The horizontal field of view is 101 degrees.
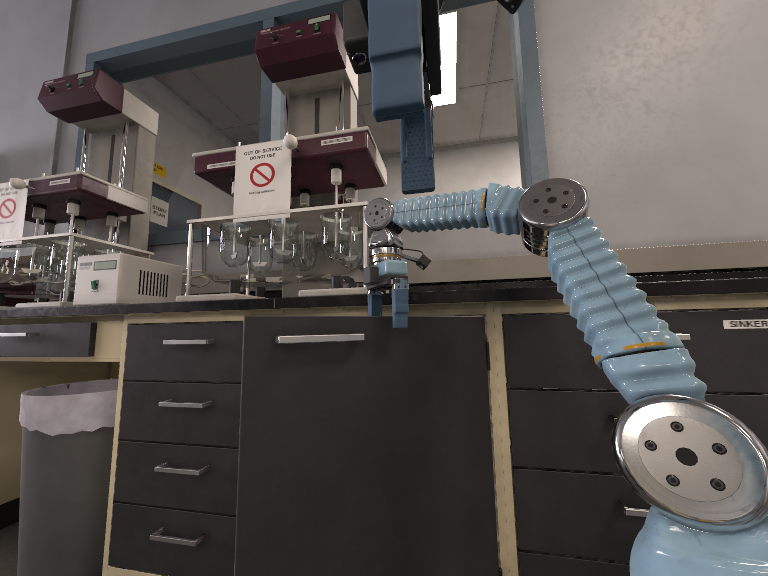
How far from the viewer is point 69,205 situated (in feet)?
4.453

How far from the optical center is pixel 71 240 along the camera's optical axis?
125.1 centimetres

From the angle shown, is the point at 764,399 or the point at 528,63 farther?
the point at 528,63

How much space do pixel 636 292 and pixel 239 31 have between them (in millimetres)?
2448

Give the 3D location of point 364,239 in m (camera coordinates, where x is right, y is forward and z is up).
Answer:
(-0.061, 0.987, 0.152)

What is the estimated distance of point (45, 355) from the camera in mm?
1051

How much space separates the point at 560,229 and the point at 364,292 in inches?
23.06

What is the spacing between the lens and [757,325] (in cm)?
65.3

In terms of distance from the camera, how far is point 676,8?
53.99 inches

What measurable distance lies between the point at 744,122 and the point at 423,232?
1340 millimetres

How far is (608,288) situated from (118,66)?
120.93 inches

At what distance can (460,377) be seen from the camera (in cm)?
71.3

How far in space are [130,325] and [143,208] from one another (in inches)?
32.97

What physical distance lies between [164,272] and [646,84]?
216.6 cm

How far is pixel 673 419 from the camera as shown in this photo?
1.005 ft

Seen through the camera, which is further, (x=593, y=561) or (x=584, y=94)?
(x=584, y=94)

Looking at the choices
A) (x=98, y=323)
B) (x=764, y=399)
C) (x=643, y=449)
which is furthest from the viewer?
(x=98, y=323)

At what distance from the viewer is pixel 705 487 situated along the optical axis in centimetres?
27.8

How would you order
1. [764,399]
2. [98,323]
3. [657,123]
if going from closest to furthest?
[764,399] → [98,323] → [657,123]

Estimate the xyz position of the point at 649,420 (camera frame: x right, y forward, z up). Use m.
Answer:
(0.266, 0.316, -0.133)

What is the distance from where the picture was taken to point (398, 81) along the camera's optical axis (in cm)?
17.1

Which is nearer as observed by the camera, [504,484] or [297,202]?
[504,484]

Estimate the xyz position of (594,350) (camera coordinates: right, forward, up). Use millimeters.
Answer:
(266, 400, -79)
